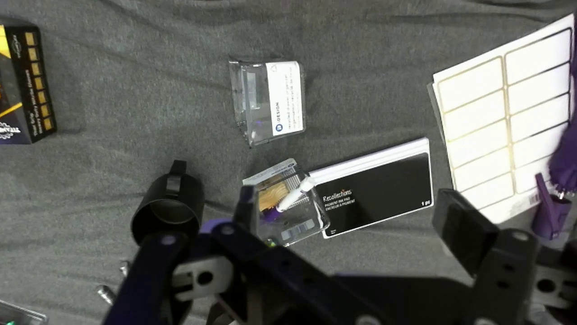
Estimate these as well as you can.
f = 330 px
Between the surface at (505, 82) and the surface at (237, 23), the one closer to the camera is the surface at (237, 23).
Between the surface at (507, 262) and the surface at (25, 125), the one closer to the camera is the surface at (507, 262).
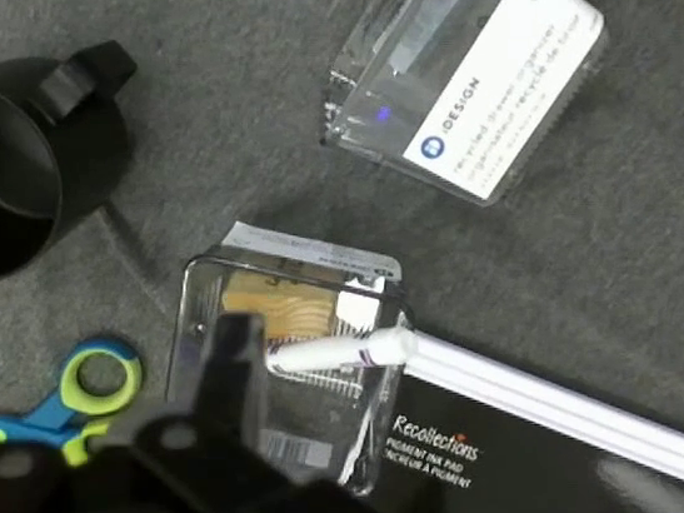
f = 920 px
Between the surface at (442, 91) and the surface at (224, 83), the one closer to the camera is the surface at (442, 91).
Between the surface at (385, 388) and the surface at (357, 93), the one closer to the camera is the surface at (357, 93).
